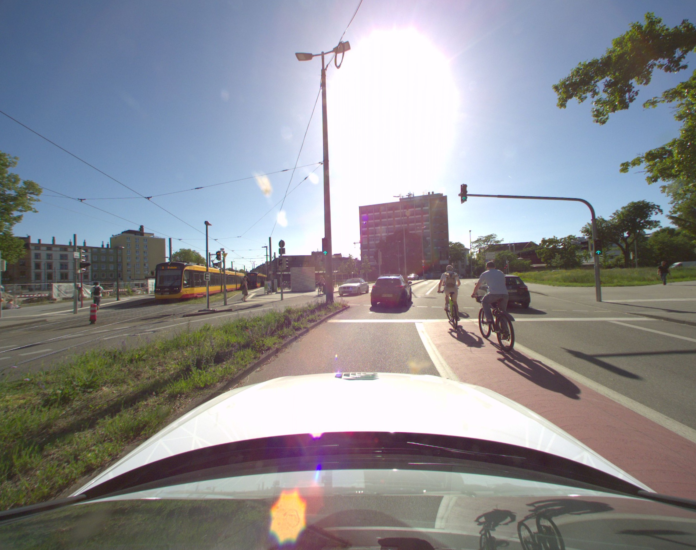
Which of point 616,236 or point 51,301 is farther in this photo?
point 616,236

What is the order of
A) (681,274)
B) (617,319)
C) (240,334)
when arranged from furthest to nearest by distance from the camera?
1. (681,274)
2. (617,319)
3. (240,334)

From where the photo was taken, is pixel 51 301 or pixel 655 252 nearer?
pixel 51 301

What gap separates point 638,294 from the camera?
14.6 meters

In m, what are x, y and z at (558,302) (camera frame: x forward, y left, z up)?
(13.19, -10.40, -1.47)

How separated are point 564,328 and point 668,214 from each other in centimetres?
988

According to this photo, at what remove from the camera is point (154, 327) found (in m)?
9.48

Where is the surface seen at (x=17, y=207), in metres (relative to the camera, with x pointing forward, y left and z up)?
(36.03, 46.36, 8.98)

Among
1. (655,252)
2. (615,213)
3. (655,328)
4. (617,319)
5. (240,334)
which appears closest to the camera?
(240,334)

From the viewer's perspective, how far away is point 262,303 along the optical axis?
17823mm

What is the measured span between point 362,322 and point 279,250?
13.7 meters

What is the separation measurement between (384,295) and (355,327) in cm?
469

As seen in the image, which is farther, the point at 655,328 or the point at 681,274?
the point at 681,274

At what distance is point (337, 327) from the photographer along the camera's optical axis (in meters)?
7.89

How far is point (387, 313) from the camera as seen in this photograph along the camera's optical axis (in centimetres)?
1069

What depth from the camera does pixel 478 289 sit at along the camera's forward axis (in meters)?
6.04

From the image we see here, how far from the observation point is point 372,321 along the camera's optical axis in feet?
28.4

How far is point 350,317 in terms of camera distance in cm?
973

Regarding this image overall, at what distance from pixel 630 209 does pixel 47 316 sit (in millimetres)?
64072

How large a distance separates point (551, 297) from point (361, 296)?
11841 mm

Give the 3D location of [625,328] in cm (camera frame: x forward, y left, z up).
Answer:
(702, -735, -147)

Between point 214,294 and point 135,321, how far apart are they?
20.0 m

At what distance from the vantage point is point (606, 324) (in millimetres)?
7654
